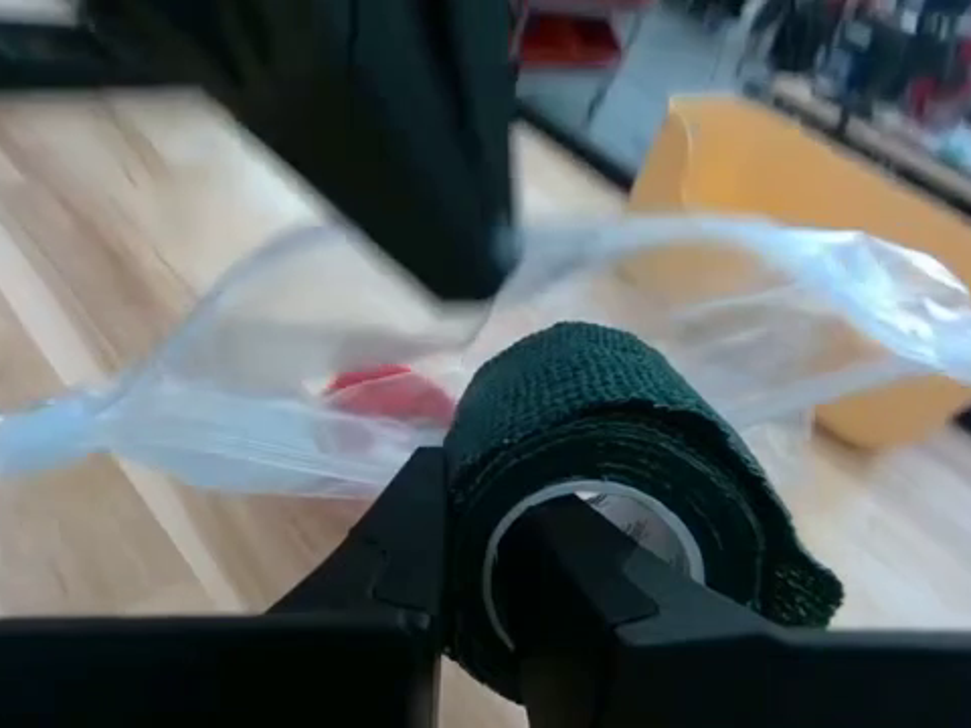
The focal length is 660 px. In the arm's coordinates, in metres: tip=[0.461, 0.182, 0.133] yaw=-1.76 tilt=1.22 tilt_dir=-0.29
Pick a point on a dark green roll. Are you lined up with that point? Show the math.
Dark green roll: at (579, 411)
Spot straight below the gripper: (477, 480)
Gap right in the image ≈ 0.005 m
Gap up in the image ≈ -0.008 m, after correcting for the viewing angle (in raw pixels, the point is above the landing spot)
Image right, in the arm's axes = (cos(yaw), sin(yaw)) = (cos(-1.76), sin(-1.76)) = (-0.188, -0.982)
Image up, in the arm's axes = (-sin(yaw), cos(yaw)) = (0.982, -0.188)
Move = gap right × image right + gap up × image up = 0.005 × (-0.188, -0.982) + (-0.008) × (0.982, -0.188) = (-0.009, -0.003) m
New position = tip + move = (0.461, 0.182) + (-0.009, -0.003) = (0.452, 0.179) m
Length of the move = √((-0.009)² + (-0.003)²) = 0.009 m
Lined up (within 0.02 m)? 0.009 < 0.02, so yes
